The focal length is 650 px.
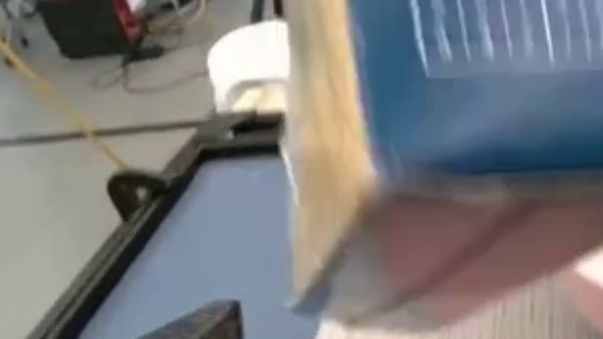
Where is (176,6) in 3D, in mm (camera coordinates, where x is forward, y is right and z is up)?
(4137, -709, 961)

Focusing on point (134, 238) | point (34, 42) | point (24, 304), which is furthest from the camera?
point (34, 42)

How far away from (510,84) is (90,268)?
611 millimetres

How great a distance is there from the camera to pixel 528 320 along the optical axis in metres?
0.43

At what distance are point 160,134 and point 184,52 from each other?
921 mm

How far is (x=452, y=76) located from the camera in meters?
0.07

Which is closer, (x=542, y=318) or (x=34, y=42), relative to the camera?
(x=542, y=318)

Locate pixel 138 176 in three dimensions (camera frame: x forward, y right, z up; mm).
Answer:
(723, -165, -9)

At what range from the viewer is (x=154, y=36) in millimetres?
3990

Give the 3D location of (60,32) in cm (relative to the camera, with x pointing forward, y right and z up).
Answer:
(392.3, -128.5, 74.1)

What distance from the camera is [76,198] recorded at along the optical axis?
8.750 feet

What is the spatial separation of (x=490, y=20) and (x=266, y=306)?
18.78 inches

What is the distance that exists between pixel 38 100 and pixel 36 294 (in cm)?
175.6

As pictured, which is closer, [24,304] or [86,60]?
[24,304]

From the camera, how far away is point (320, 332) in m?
0.49

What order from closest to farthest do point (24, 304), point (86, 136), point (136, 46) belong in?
point (24, 304)
point (86, 136)
point (136, 46)

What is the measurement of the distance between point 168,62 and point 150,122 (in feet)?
2.26

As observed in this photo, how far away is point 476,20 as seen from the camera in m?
0.08

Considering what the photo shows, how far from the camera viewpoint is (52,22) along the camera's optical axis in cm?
390.8

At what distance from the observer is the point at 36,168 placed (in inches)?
118.22

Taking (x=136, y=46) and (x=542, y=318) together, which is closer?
(x=542, y=318)

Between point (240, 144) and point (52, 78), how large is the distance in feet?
11.11

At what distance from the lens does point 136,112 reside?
10.348ft
